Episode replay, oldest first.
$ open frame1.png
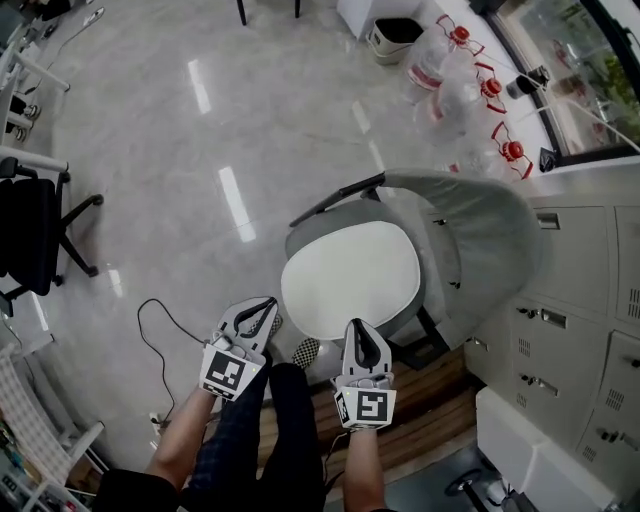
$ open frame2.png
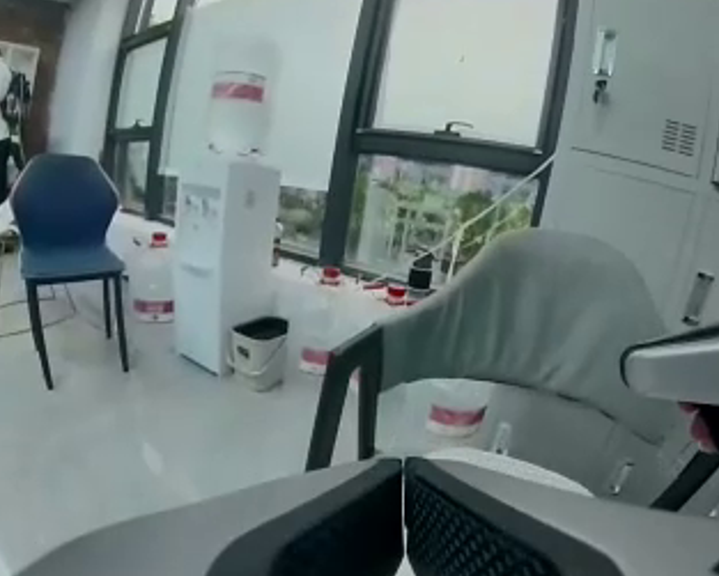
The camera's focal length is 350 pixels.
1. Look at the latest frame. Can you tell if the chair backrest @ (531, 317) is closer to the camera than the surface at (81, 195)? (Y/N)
Y.
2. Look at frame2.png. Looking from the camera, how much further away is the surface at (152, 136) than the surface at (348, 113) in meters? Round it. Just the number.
0.9
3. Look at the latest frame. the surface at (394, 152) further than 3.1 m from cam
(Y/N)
N.
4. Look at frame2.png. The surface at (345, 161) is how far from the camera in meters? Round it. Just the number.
1.7
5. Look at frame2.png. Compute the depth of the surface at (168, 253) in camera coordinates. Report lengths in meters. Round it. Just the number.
1.5
